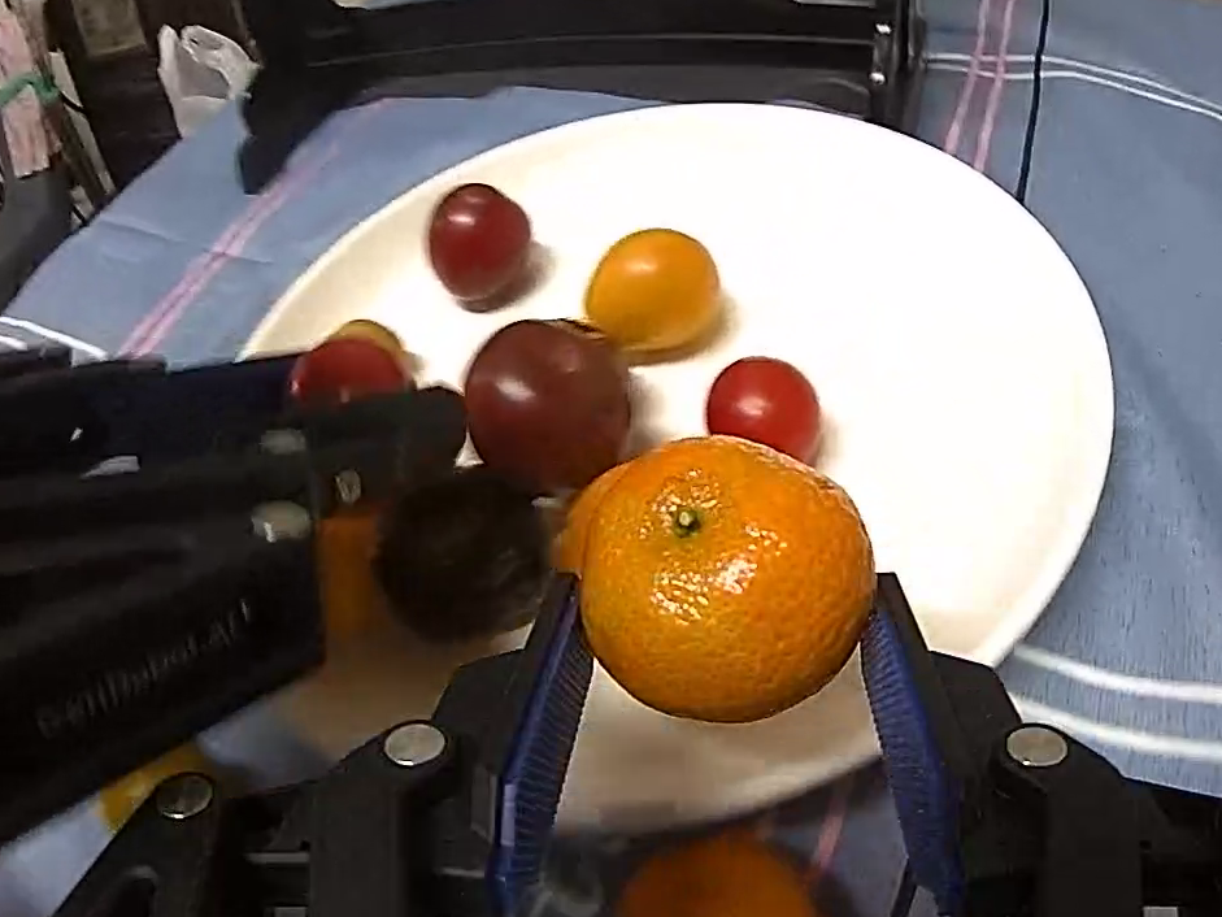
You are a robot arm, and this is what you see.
[request] Which fits the blank to make this true, farther from or closer to: 'the orange fruit @ 726,589 is ___ the camera than the red tomato @ 762,401'?
[reply] closer to
[request] If the white plate @ 943,331 must end up exactly halfway across the photo, which way does it travel, left or right?
[reply] left
[request] To drag a selection box from the center of the red tomato @ 762,401 to the center of the orange fruit @ 726,589 in top-origin pixel coordinates, would the y displacement be positive or negative?
[reply] positive
[request] Someone ordered these by distance from the lens, farthest first: the orange fruit @ 726,589, then the red tomato @ 762,401. Is that wrong or correct?
[reply] wrong
[request] Which has less clearance from the photo's bottom edge, the orange fruit @ 726,589 or the red tomato @ 762,401?
[reply] the orange fruit
